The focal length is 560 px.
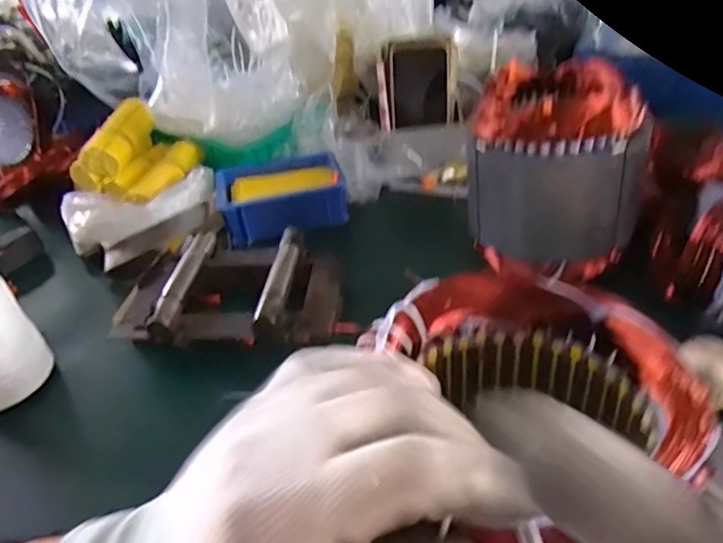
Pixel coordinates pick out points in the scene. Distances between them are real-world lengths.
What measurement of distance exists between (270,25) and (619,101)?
39.4 centimetres

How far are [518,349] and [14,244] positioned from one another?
1.990 feet

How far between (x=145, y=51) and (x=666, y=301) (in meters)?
0.65

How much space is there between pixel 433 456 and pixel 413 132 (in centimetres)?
64.4

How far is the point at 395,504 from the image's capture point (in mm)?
150

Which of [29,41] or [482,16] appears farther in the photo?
[29,41]

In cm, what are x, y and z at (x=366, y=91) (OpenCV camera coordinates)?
(0.8, -28.4, 88.9)

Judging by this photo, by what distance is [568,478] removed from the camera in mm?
102

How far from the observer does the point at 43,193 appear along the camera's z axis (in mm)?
776

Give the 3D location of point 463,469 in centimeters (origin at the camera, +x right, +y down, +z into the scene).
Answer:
(2.8, 5.5, 15.5)

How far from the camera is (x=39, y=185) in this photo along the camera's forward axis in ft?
2.50

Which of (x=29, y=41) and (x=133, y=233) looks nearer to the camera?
(x=133, y=233)

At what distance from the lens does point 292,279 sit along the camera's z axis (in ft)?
1.72

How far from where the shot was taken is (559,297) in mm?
263

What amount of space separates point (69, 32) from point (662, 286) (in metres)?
0.88

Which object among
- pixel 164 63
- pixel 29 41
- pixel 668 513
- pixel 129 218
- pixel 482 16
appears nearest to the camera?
pixel 668 513

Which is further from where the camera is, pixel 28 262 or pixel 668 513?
pixel 28 262

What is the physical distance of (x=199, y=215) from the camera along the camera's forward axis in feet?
2.01

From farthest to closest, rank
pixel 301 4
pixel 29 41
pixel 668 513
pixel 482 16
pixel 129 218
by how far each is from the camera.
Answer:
1. pixel 29 41
2. pixel 482 16
3. pixel 301 4
4. pixel 129 218
5. pixel 668 513

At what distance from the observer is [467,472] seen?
15.5cm

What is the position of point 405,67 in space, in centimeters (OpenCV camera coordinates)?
(7.7, -36.1, 99.9)

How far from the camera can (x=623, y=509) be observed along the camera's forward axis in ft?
0.32

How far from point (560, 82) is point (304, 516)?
51.1cm
